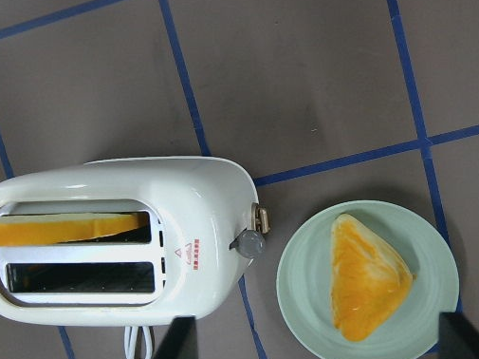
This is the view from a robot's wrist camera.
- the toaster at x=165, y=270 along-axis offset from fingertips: 19.0 cm
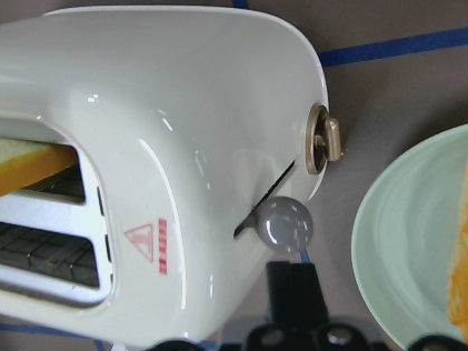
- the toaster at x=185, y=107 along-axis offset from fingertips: 3.3 cm
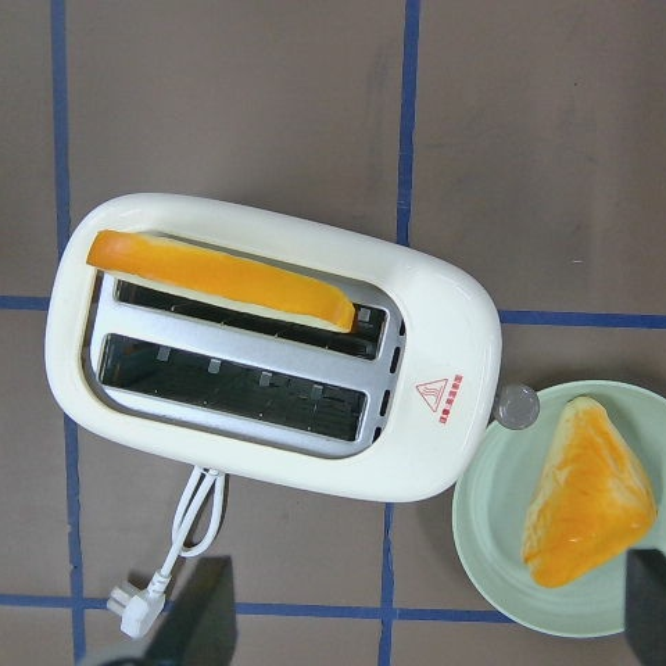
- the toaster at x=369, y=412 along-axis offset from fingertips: 15.8 cm
